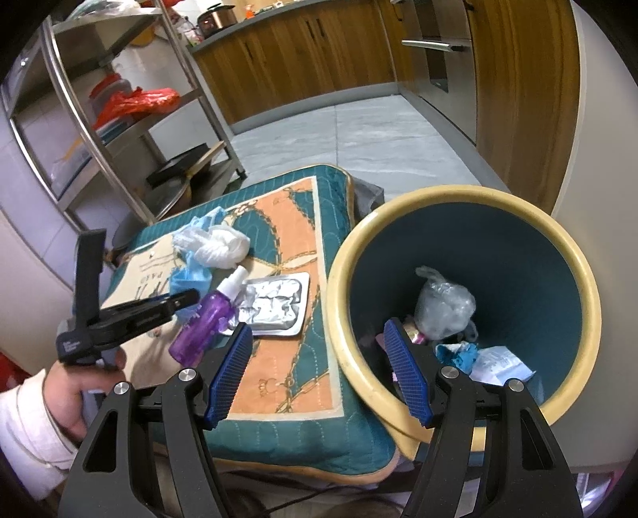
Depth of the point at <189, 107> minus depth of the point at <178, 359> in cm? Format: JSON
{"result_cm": 86.2}
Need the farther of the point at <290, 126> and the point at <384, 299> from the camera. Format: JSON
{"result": "point at <290, 126>"}
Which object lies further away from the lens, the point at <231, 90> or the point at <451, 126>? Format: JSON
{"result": "point at <231, 90>"}
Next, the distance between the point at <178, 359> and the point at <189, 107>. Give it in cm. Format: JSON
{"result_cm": 146.5}
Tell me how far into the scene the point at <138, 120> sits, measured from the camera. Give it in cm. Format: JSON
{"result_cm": 43.7}
